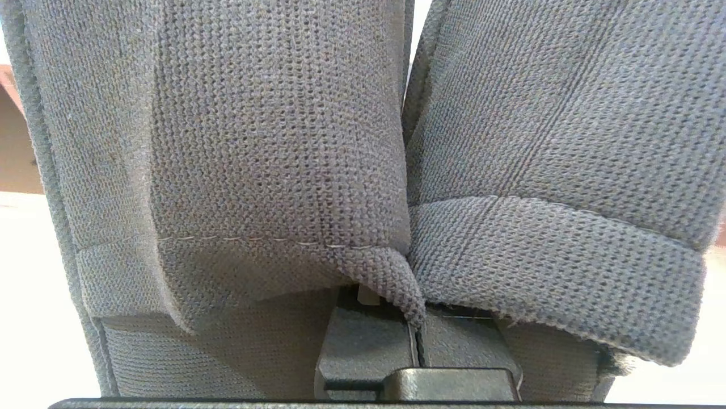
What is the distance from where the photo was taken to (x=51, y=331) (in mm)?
706

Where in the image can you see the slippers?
(272,142)

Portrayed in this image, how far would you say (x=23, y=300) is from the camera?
743 millimetres
